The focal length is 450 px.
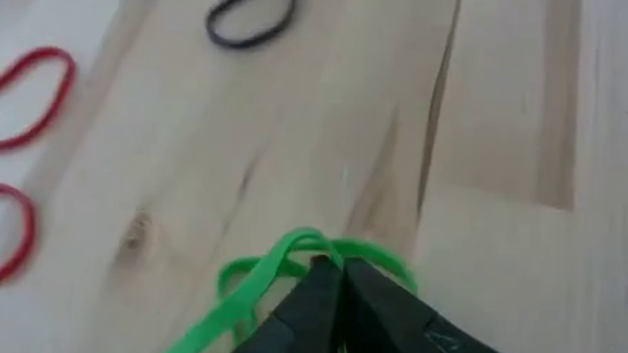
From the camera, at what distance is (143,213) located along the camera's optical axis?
14.1 cm

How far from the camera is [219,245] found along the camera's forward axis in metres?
0.135

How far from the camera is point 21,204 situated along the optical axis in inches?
5.66

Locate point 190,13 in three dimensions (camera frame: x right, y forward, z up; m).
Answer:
(-0.050, 0.183, 0.066)

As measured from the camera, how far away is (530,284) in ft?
0.413

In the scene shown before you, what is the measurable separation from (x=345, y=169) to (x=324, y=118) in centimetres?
2.1

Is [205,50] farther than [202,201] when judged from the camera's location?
Yes

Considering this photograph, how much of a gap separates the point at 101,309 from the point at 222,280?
36mm

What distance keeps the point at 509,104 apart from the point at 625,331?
0.077 metres

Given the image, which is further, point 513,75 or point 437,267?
point 513,75

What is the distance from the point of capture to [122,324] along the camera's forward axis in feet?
0.409

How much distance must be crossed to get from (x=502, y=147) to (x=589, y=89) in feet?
0.132

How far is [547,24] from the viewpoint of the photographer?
171 mm

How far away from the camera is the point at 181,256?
0.438 ft

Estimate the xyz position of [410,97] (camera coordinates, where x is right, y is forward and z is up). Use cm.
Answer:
(3.3, 15.8, 2.7)

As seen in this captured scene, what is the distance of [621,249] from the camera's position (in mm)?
129

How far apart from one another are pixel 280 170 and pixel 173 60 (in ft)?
0.213

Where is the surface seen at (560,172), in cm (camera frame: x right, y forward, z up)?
(7.7, 14.2, 0.1)

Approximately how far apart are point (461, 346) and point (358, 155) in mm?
90

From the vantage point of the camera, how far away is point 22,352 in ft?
0.399

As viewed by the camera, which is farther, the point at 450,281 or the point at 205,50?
the point at 205,50
